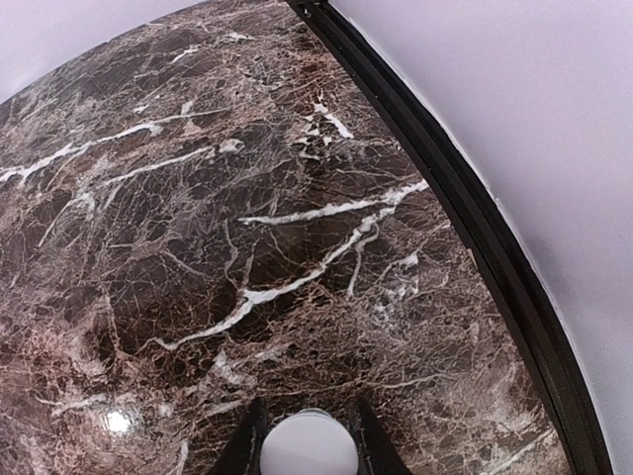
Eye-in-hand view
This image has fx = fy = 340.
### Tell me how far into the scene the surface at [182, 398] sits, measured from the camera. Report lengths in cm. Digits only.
15.8

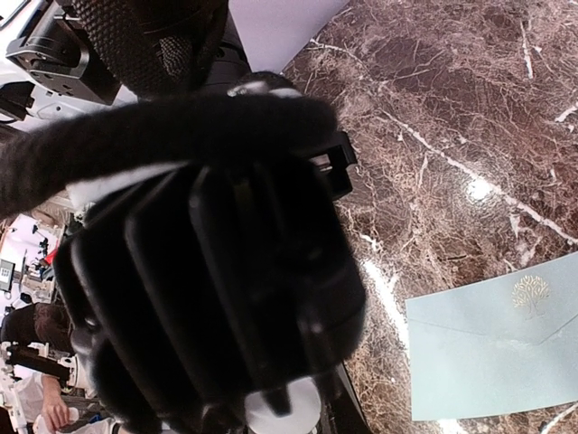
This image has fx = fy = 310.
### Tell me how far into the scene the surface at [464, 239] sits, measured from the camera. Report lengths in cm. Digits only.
23.2

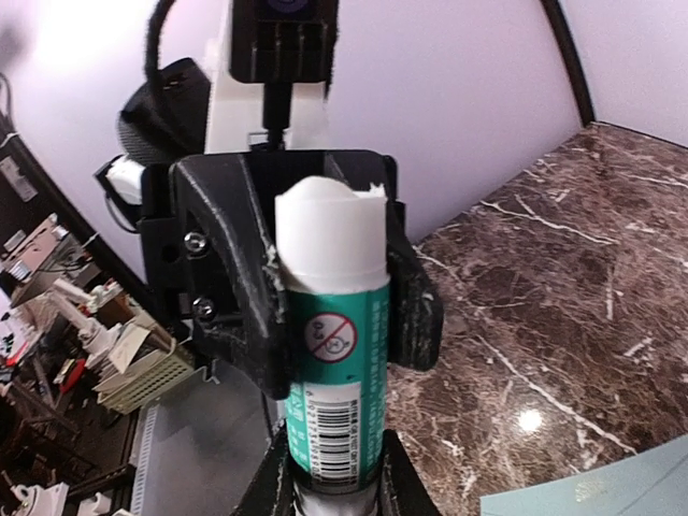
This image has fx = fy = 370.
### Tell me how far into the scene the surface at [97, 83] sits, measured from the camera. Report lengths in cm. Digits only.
47.9

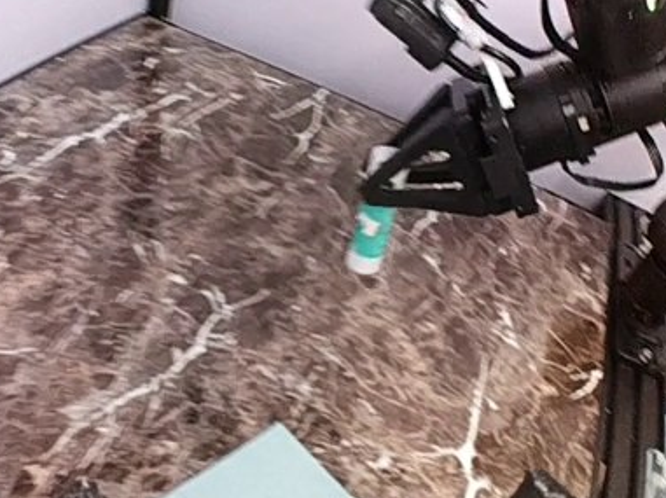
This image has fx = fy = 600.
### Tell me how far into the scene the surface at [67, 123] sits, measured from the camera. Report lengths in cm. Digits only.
58.2

